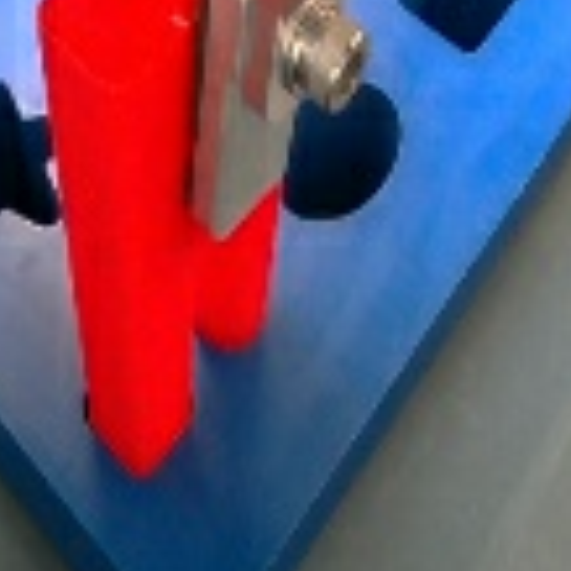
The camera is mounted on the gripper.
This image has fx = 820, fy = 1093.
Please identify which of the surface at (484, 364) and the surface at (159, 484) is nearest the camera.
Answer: surface at (159, 484)
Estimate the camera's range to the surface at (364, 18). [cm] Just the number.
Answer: 26.8
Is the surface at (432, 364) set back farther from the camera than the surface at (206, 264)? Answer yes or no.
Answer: yes
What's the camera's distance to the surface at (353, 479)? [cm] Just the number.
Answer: 24.8
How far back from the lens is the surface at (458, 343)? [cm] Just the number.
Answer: 28.1
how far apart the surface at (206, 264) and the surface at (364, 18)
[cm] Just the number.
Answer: 11.0
